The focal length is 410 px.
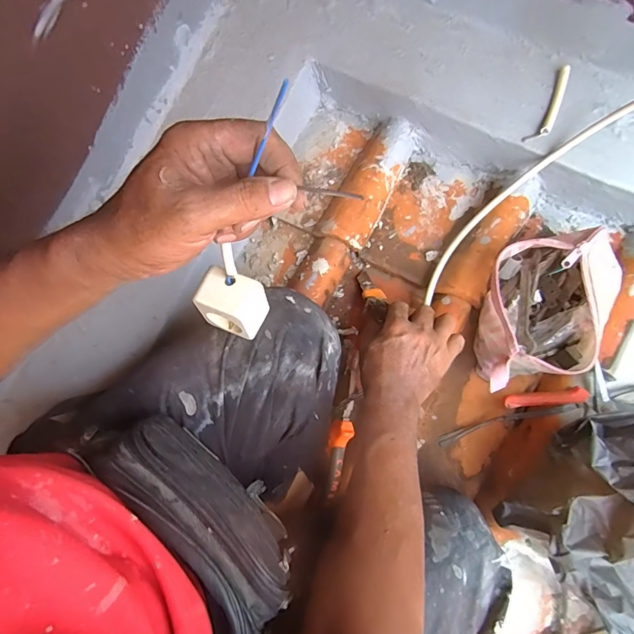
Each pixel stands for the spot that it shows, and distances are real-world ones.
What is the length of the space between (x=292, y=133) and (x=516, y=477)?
0.55m

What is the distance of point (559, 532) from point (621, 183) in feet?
1.34

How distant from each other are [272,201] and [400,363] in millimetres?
262

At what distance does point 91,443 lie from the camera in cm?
36.1

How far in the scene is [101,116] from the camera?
1.497 ft

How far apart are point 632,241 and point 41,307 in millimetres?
659

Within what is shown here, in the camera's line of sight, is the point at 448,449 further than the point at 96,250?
Yes

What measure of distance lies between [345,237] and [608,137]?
340mm

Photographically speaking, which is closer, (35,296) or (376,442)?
(35,296)

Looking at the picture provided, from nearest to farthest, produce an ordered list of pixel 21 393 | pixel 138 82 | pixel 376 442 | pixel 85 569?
pixel 85 569
pixel 376 442
pixel 138 82
pixel 21 393

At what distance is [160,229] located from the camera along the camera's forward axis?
0.23 m

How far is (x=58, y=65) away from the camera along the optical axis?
0.39 m

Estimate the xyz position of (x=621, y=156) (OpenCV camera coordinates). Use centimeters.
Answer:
(36.9, -19.4, 49.3)

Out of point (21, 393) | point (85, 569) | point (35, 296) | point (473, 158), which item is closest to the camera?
point (85, 569)

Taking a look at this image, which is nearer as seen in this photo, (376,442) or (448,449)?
(376,442)

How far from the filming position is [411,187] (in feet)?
1.95

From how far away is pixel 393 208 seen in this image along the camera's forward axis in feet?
1.94

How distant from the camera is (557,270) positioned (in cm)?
52.6

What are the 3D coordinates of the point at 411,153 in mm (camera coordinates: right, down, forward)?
(136, -237, 588)

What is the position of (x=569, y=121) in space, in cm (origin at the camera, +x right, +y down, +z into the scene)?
(31.1, -24.1, 49.9)

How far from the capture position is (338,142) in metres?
0.61

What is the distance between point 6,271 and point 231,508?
9.19 inches

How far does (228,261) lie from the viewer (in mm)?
363
